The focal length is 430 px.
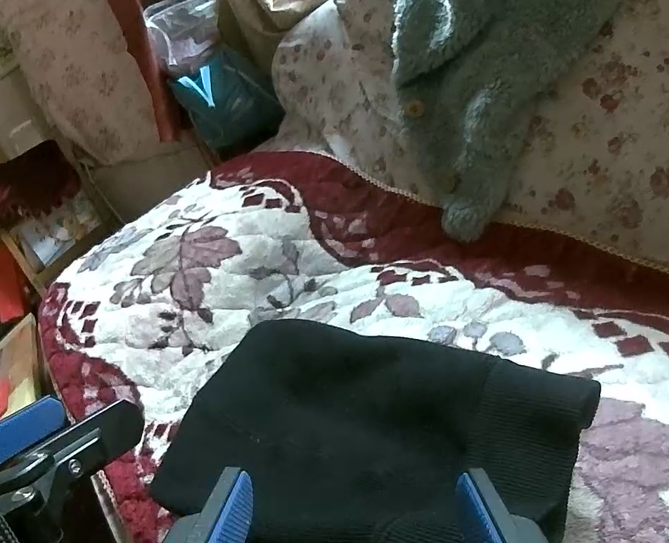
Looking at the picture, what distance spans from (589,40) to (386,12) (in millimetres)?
320

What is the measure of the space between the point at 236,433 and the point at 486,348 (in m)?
0.187

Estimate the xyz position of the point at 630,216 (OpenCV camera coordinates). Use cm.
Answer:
(28.6, -7.0, 34.9)

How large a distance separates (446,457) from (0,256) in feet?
5.182

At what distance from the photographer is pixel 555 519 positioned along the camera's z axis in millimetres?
130

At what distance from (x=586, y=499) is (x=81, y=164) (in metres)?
1.606

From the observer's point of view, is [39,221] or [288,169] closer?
[288,169]

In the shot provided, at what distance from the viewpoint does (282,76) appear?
0.835m

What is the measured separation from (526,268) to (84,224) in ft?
4.428

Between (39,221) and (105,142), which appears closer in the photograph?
(39,221)

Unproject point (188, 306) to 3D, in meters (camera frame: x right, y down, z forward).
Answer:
(-0.168, 0.036, 0.476)

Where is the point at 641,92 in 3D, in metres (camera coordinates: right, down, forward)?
(0.302, -0.203, 0.330)

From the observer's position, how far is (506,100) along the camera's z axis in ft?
1.353

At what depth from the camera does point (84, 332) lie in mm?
456

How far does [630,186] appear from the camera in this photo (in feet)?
1.135

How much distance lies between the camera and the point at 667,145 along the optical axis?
12.29 inches

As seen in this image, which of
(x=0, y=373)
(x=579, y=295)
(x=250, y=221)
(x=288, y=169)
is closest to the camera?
(x=579, y=295)

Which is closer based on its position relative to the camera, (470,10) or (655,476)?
(655,476)

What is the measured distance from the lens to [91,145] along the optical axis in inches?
52.94

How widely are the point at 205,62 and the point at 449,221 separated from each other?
723 millimetres

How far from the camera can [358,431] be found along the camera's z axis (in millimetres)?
201

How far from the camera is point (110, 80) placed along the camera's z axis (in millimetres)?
1211

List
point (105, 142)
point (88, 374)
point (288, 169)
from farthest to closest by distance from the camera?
point (105, 142), point (288, 169), point (88, 374)
